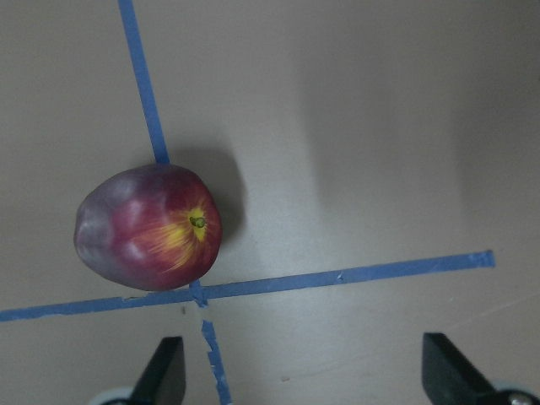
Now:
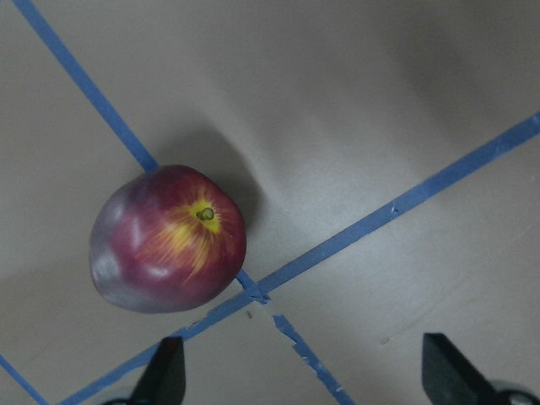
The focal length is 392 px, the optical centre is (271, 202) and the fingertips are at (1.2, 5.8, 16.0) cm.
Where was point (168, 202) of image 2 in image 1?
[174, 203]
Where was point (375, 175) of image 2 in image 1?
[337, 245]
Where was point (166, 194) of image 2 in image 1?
[175, 195]
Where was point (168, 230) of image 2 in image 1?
[167, 228]
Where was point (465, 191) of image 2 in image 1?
[399, 287]
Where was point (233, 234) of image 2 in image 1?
[211, 245]
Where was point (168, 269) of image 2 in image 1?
[154, 258]
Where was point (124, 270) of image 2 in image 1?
[114, 242]
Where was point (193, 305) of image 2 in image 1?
[151, 289]
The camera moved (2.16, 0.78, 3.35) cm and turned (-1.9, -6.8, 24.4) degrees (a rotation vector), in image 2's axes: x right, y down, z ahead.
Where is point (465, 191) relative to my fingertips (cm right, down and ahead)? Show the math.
In image 1: (399, 287)
Lens distortion: small
With the camera's turn undone = (399, 287) rotated by (1.9, 6.8, -24.4) degrees = (473, 205)
Shift in y = 205 − 191 = 14 px
Pixels from centre = 205 − 202 = 3 px
Depth = (focal length × move down − pixels from centre × move ahead) ÷ shift = (392 × 0.78 − 3 × 3.35) ÷ 14 = (305.76 − 10.05) ÷ 14 = 295.71 ÷ 14 = 21.1 cm
Right of the camera = (x − centre x) × depth ÷ focal length = (465 − 271) × 21.1 ÷ 392 = 10.4 cm
Down from the camera = (y − centre y) × depth ÷ focal length = (191 − 202) × 21.1 ÷ 392 = -0.6 cm
Offset = (right, down, depth) − fingertips = (10.4, -0.6, 21.1) − (1.2, 5.8, 16.0) = (9.2, -6.4, 5.1) cm
Is that point where the fingertips would close? no
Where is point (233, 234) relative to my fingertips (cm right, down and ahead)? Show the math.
In image 1: (211, 245)
Lens distortion: small
With the camera's turn undone = (211, 245) rotated by (1.9, 6.8, -24.4) degrees = (277, 243)
Shift in x = 277 − 233 = 44 px
Pixels from centre = 277 − 271 = 6 px
Depth = (focal length × move right − pixels from centre × move ahead) ÷ shift = (392 × 2.16 − 6 × 3.35) ÷ 44 = (846.72 − 20.1) ÷ 44 = 826.62 ÷ 44 = 18.8 cm
Right of the camera = (x − centre x) × depth ÷ focal length = (233 − 271) × 18.8 ÷ 392 = -1.8 cm
Down from the camera = (y − centre y) × depth ÷ focal length = (234 − 202) × 18.8 ÷ 392 = 1.5 cm
Offset = (right, down, depth) − fingertips = (-1.8, 1.5, 18.8) − (1.2, 5.8, 16.0) = (-3.0, -4.3, 2.8) cm
Is that point where the fingertips would close? no
